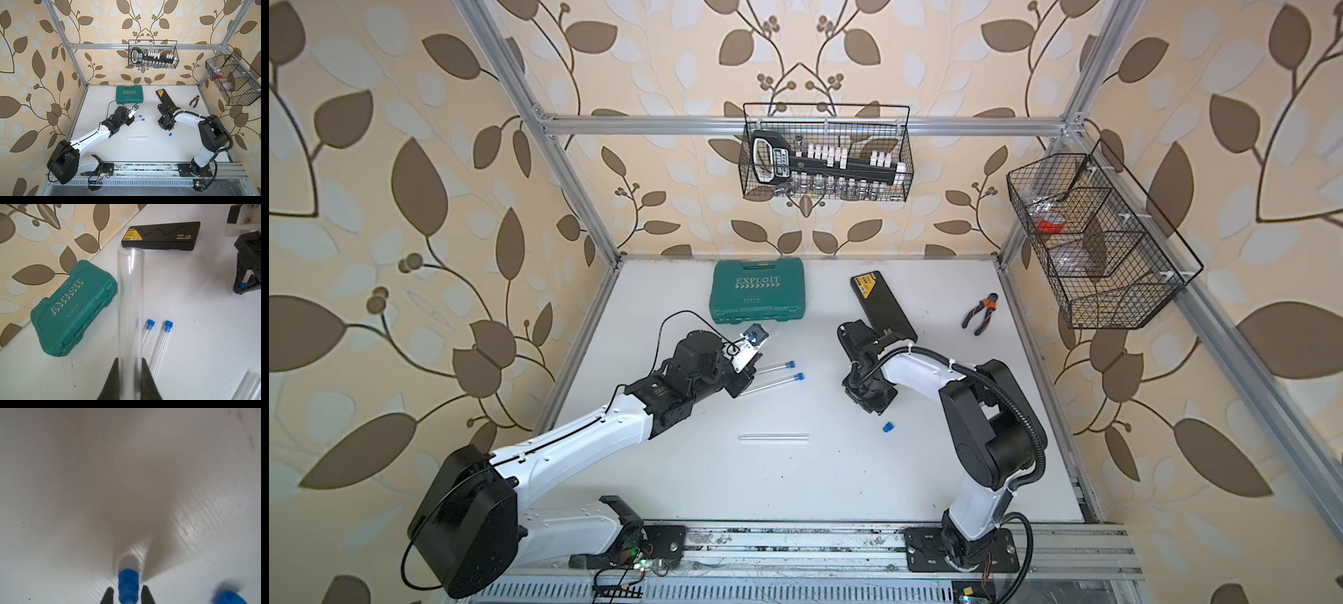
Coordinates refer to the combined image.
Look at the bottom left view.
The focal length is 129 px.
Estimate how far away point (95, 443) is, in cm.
7.4
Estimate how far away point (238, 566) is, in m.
0.090
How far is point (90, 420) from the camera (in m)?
0.071
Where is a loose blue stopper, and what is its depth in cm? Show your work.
Pixel: (128, 583)
Endpoints: (118, 588), (139, 588)
Size in pixels = 139 - 118 = 21 px
Physical size ≈ 1.5 cm
Depth = focal length · physical size / size in pixels = 129 · 1.5 / 21 = 9.2 cm
